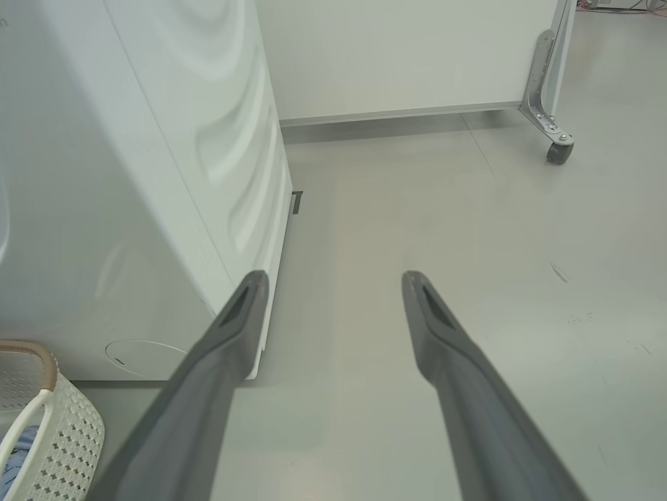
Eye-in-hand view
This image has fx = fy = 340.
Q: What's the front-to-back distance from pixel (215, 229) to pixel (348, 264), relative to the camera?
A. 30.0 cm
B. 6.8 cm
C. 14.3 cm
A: A
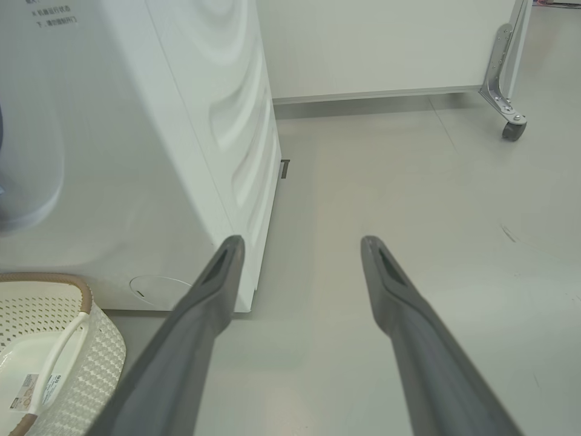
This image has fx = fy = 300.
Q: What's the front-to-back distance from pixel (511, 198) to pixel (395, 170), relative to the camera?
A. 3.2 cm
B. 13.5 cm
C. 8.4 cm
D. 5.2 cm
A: B
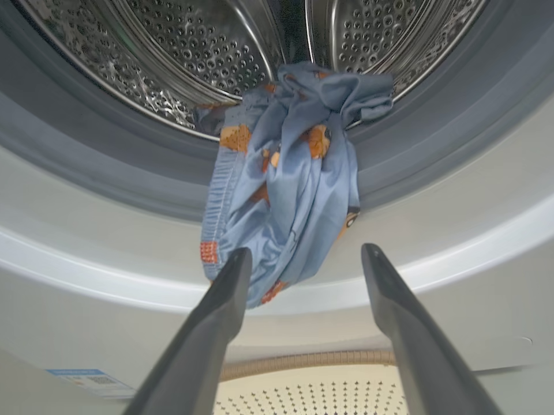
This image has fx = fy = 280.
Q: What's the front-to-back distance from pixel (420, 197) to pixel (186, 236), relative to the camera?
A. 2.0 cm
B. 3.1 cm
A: B
